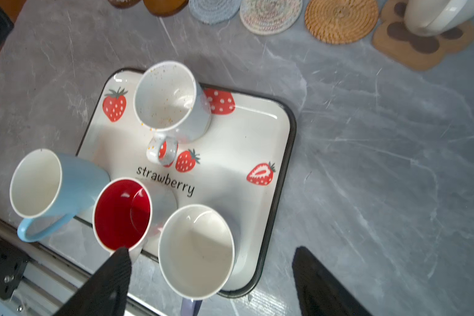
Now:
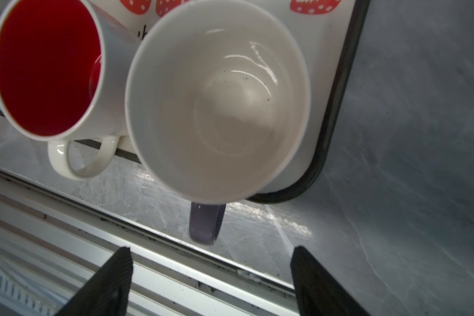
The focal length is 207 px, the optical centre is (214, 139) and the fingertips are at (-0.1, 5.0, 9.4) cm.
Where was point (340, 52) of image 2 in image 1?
[269, 209]
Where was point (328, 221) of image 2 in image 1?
[267, 314]
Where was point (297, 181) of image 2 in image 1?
[247, 284]
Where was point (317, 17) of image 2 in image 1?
[260, 186]
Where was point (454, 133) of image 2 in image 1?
[333, 263]
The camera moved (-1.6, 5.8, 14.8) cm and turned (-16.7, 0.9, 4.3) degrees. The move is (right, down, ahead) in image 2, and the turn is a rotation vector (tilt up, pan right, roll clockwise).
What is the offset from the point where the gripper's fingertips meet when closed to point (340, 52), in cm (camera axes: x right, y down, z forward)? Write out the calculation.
Match in image 1: (269, 209)
Lens distortion: small, but non-square pixels can throw off triangulation
Depth by eye ≈ 14.9 cm
Right of the camera ≈ 9.1 cm
Down from the camera ≈ -5.9 cm
Offset = (right, down, depth) − fingertips = (9.1, -5.9, 14.9) − (-0.1, 5.0, 9.4) = (9.2, -10.9, 5.5) cm
Is that point where the fingertips would close? no
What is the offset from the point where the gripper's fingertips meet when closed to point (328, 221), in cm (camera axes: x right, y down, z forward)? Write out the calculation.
Match in image 1: (267, 314)
Lens distortion: small
Corrected for the turn = (267, 314) rotated by (16.7, -0.9, -4.3) degrees = (264, 225)
Parallax in x = 264 − 328 = -64 px
Pixels from centre = 264 − 214 = 50 px
Depth = (focal length × move right − pixels from centre × move ahead) ÷ parallax = (207 × (-1.6) − 50 × 14.8) ÷ (-64) = (-331.2 − 740) ÷ (-64) = -1071.2 ÷ (-64) = 16.7 cm
Right of the camera ≈ 9.2 cm
Down from the camera ≈ 6.2 cm
Offset = (right, down, depth) − fingertips = (9.2, 6.2, 16.7) − (-0.1, 5.0, 9.4) = (9.3, 1.2, 7.3) cm
Is that point where the fingertips would close? no
